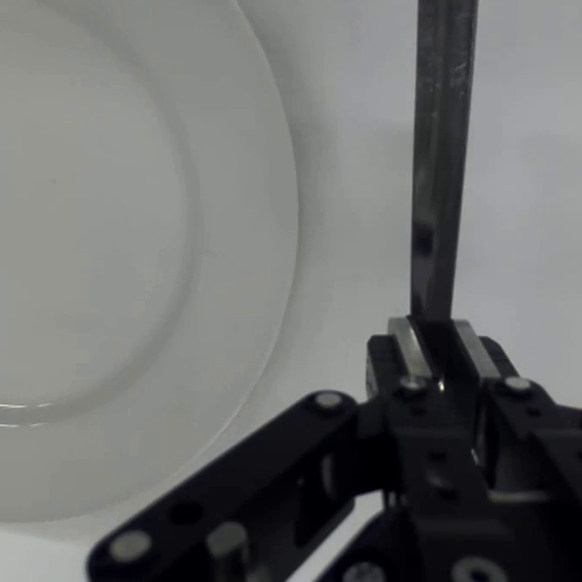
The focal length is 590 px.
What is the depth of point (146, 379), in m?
0.24
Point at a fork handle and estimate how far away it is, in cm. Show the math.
Pixel: (441, 132)
Opposite edges: (413, 148), (466, 151)
Apparent size = √((466 - 413)² + (151 - 148)²) = 53 px
True size ≈ 1.4 cm
Depth = focal length · true size / apparent size = 590 · 1.4 / 53 = 15.6 cm
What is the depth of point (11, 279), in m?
0.24
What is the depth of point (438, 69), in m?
0.15
